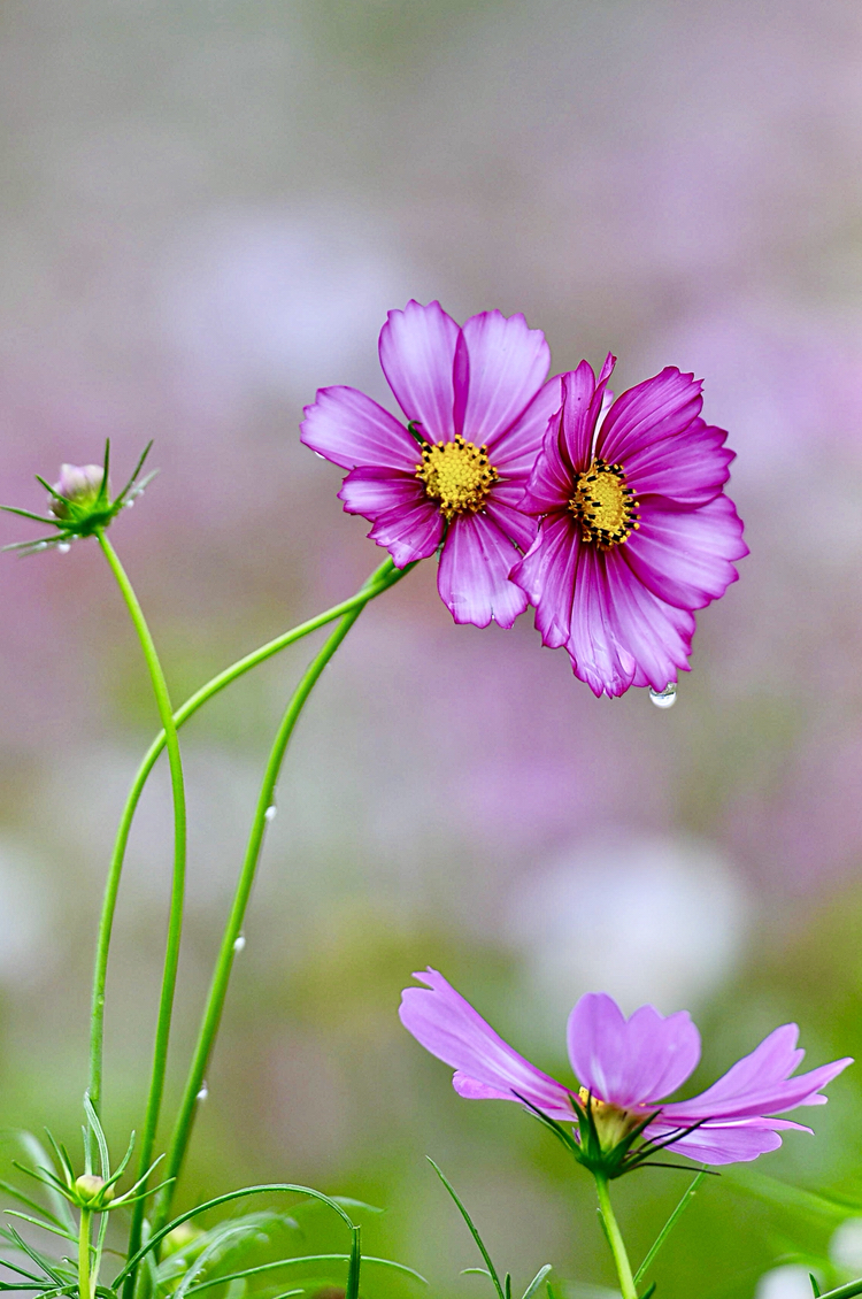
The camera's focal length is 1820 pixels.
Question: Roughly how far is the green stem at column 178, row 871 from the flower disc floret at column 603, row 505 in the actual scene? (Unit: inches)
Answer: 3.9 inches

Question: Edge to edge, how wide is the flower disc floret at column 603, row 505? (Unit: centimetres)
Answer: 1.2 centimetres

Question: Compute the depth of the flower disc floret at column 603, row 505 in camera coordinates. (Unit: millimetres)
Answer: 328 millimetres

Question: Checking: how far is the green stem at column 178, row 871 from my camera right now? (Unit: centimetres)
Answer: 31.2 centimetres

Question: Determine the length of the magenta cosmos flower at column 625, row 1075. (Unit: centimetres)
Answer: 7.0 centimetres

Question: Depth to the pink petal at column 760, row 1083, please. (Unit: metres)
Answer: 0.298 metres

